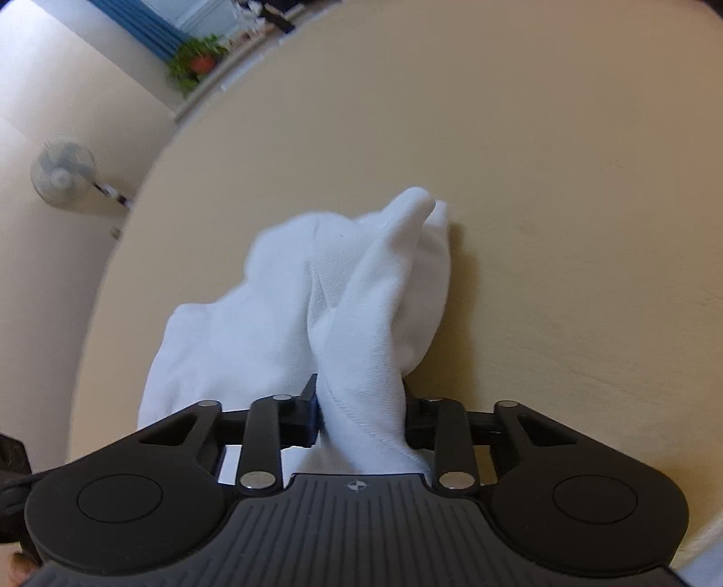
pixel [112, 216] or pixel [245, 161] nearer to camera pixel [245, 161]
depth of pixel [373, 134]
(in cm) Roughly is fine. 32 cm
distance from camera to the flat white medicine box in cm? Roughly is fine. not visible
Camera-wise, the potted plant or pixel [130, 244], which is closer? pixel [130, 244]
